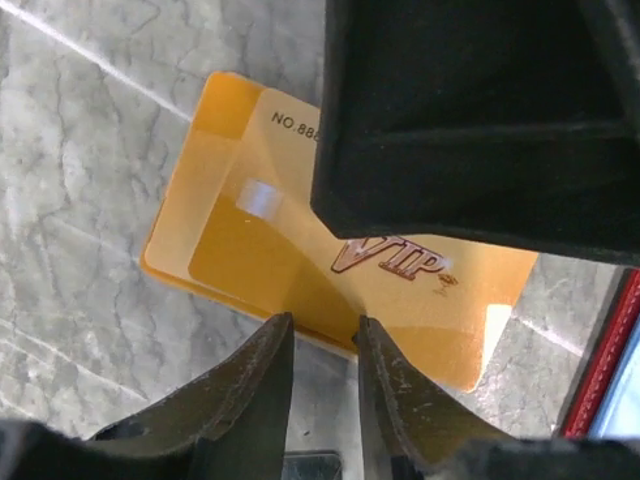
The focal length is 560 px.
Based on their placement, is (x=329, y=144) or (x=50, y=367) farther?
(x=50, y=367)

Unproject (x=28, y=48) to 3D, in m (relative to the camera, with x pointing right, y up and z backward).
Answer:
(-0.077, 0.050, -0.154)

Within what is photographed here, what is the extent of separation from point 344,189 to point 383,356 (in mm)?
34

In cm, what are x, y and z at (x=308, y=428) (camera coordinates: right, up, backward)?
(-0.3, -5.5, -16.3)

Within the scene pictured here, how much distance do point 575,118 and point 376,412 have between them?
0.051 meters

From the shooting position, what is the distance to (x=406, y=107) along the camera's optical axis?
0.301 feet

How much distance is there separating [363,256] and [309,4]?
7.0 cm

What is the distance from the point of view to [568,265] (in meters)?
0.162

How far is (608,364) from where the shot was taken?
15.9 centimetres

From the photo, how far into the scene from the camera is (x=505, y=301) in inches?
6.03

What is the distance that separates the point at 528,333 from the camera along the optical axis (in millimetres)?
163

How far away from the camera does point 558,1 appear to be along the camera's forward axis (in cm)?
6.9

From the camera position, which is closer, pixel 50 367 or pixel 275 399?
pixel 275 399

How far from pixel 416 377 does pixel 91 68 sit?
11.9cm

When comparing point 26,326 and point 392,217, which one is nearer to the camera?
point 392,217

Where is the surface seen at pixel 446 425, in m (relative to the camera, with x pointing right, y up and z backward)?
(0.018, -0.026, -0.076)

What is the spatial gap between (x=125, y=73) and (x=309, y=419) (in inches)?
4.28

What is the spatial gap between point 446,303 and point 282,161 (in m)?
0.058

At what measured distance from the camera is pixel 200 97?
0.156 metres

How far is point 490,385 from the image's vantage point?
0.536 feet

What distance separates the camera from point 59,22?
15.4 cm
